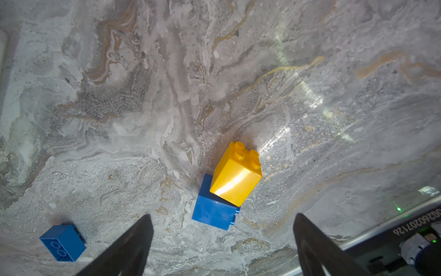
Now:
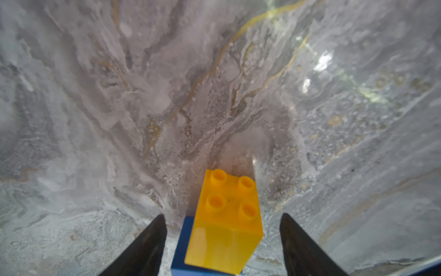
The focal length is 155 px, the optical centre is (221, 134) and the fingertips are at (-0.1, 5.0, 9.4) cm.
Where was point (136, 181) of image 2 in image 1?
[182, 140]
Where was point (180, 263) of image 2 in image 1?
[205, 192]
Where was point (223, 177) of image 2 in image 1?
[242, 146]
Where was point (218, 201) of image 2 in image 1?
[241, 154]
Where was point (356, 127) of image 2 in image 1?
[318, 134]
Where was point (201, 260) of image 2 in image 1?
[221, 190]
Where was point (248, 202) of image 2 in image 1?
[256, 160]
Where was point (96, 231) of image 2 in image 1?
[133, 174]
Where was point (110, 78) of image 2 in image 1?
[196, 74]
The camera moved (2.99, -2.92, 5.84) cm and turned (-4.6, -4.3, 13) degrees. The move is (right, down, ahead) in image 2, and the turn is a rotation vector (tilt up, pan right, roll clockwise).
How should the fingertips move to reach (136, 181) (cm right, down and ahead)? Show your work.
In image 1: (182, 140)
Lens distortion: small
With the camera's turn undone = (182, 140) rotated by (4.6, 4.3, -13) degrees = (195, 135)
Shift in x = 195 - 136 = 59 px
Pixels from centre = 195 - 221 = -26 px
Depth = (focal length * move right - pixels from centre * move ahead) / shift = (155 * 2.99 - (-26) * 5.84) / 59 = (463.45 - (-151.84)) / 59 = 615.29 / 59 = 10.4 cm
Right of the camera ≈ -5.7 cm
Down from the camera ≈ 2.9 cm
From the fingertips = (right, down, depth) - fingertips = (-5.7, 2.9, 10.4) - (-0.1, 5.0, 9.4) = (-5.6, -2.1, 1.0) cm
Between the fingers? no
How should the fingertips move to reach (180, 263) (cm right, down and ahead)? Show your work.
In image 1: (205, 192)
Lens distortion: small
With the camera's turn undone = (205, 192) rotated by (4.6, 4.3, -13) degrees = (229, 179)
Shift in y = 179 - 263 = -84 px
Pixels from centre = 179 - 134 = 45 px
Depth = (focal length * move down - pixels from centre * move ahead) / shift = (155 * (-2.92) - 45 * 5.84) / (-84) = (-452.6 - 262.8) / (-84) = -715.4 / (-84) = 8.5 cm
Right of the camera ≈ -2.3 cm
Down from the camera ≈ 6.7 cm
From the fingertips = (right, down, depth) - fingertips = (-2.3, 6.7, 8.5) - (-0.1, 5.0, 9.4) = (-2.2, 1.7, -0.9) cm
Between the fingers? maybe
